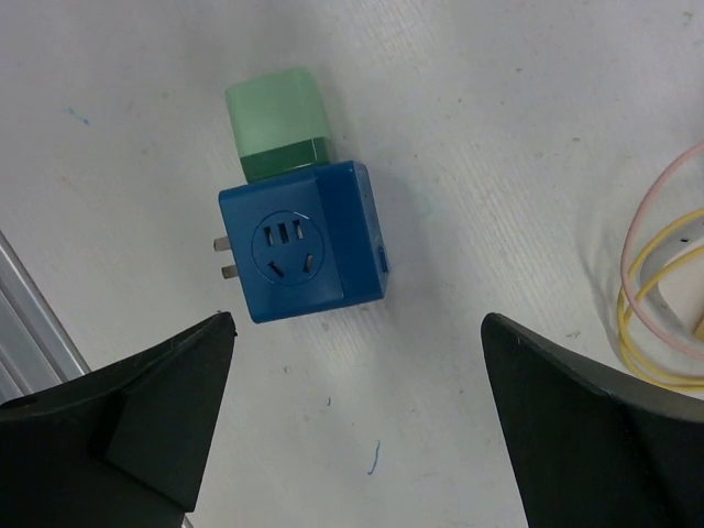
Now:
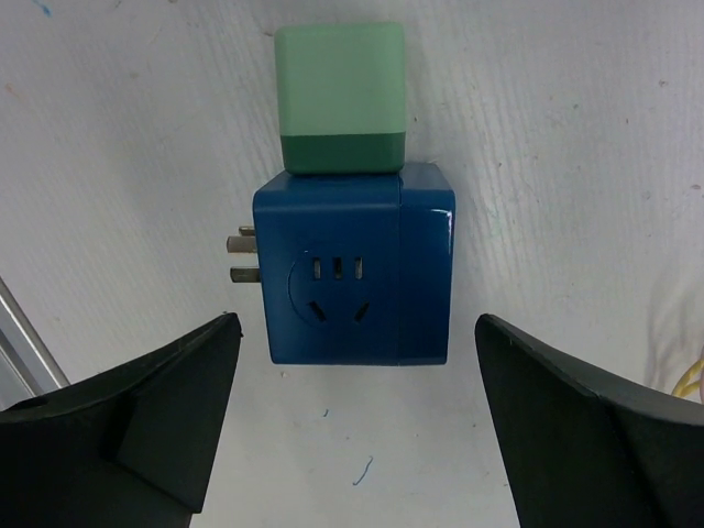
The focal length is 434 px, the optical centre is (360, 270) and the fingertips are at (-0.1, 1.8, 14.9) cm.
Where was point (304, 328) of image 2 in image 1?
[268, 285]
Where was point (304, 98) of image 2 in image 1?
[249, 128]
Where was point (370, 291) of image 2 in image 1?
[310, 246]
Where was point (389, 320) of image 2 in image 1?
[330, 267]
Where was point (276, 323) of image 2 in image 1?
[248, 286]
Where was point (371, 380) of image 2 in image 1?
[360, 362]
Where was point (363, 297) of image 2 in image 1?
[307, 252]
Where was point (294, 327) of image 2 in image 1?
[261, 286]
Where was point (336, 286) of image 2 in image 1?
[285, 247]
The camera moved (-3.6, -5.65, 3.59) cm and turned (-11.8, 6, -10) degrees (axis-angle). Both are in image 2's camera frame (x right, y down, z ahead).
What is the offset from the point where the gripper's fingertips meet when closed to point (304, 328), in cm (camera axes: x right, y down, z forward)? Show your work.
Match in image 1: (268, 285)
Lens distortion: small
Corrected for the turn = (268, 285) rotated by (11.8, -6, 10) degrees = (224, 173)
Shift in y = 173 - 328 = -155 px
Pixels from centre = 173 - 270 = -97 px
Depth = (focal length * move down - pixels from centre * move ahead) / shift = (434 * (-5.65) - (-97) * 3.59) / (-155) = (-2452.1 - (-348.23)) / (-155) = -2103.87 / (-155) = 13.6 cm
Right of the camera = (x - centre x) * depth / focal length = (304 - 360) * 13.6 / 434 = -1.8 cm
Down from the camera = (y - centre y) * depth / focal length = (328 - 270) * 13.6 / 434 = 1.8 cm
Offset = (right, down, depth) - fingertips = (-1.8, 1.8, 13.6) - (-0.1, 1.8, 14.9) = (-1.7, 0.0, -1.3) cm
If I closed now, would that point be between the fingertips? maybe
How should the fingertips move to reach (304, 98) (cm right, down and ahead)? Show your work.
Match in image 1: (249, 128)
Lens distortion: small
Corrected for the turn = (249, 128) rotated by (11.8, -6, 10) degrees = (224, -11)
Shift in y = -11 - 98 = -109 px
Pixels from centre = -11 - 270 = -281 px
Depth = (focal length * move down - pixels from centre * move ahead) / shift = (434 * (-5.65) - (-281) * 3.59) / (-109) = (-2452.1 - (-1008.79)) / (-109) = -1443.31 / (-109) = 13.2 cm
Right of the camera = (x - centre x) * depth / focal length = (304 - 360) * 13.2 / 434 = -1.7 cm
Down from the camera = (y - centre y) * depth / focal length = (98 - 270) * 13.2 / 434 = -5.2 cm
Offset = (right, down, depth) - fingertips = (-1.7, -5.2, 13.2) - (-0.1, 1.8, 14.9) = (-1.6, -7.0, -1.7) cm
If I closed now, would that point be between the fingertips? no
